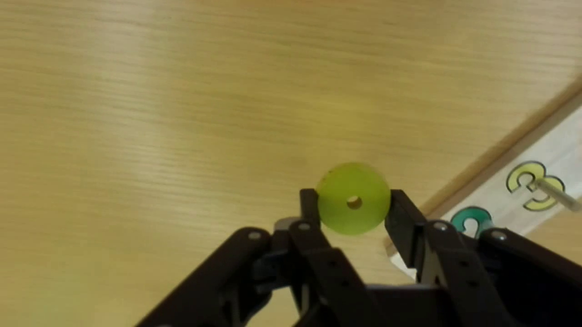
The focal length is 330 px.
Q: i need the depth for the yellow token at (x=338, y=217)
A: 16.1 centimetres.
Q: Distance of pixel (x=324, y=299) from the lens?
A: 8.2 centimetres.
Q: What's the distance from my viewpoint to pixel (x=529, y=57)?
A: 19.7 centimetres.
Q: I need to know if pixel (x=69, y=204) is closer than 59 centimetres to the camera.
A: Yes.
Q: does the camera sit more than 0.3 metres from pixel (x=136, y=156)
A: No.
